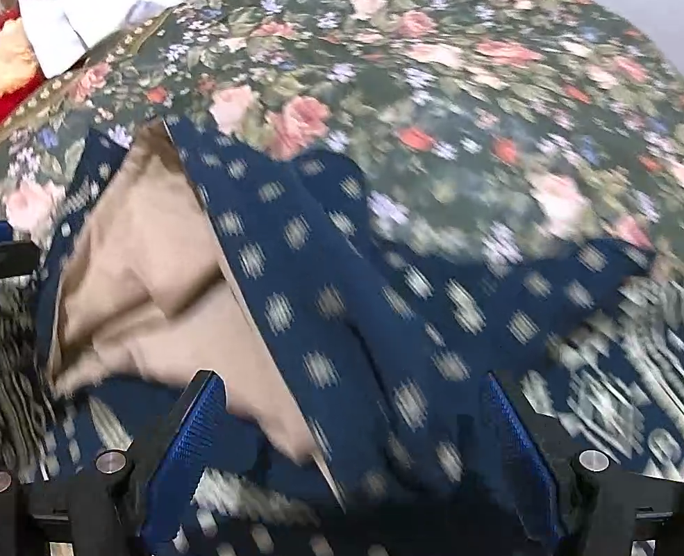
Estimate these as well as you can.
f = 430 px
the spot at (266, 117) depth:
0.32 m
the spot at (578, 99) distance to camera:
0.31 m
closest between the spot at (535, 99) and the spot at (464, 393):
the spot at (464, 393)
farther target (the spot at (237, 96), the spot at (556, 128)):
the spot at (237, 96)
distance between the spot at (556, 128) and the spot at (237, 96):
0.26 m
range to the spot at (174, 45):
0.38 m
